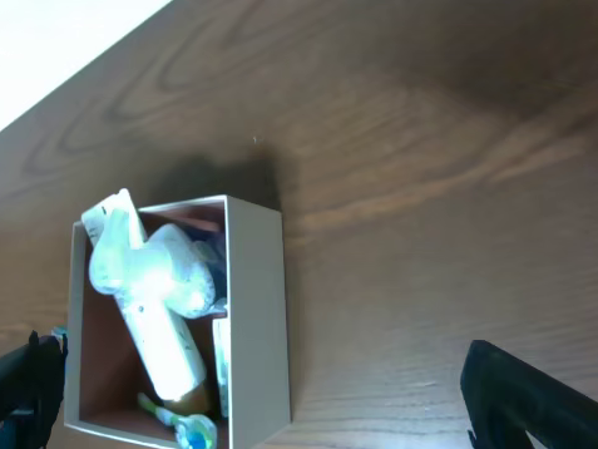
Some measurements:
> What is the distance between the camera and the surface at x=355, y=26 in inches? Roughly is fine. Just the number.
15
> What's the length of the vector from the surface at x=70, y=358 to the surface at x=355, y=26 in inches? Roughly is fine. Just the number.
16
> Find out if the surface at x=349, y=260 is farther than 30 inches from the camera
no
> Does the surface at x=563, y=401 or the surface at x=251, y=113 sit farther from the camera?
surface at x=251, y=113
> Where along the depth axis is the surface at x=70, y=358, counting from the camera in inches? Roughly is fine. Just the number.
14
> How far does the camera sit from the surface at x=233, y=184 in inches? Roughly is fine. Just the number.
16
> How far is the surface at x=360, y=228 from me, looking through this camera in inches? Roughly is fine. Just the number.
14
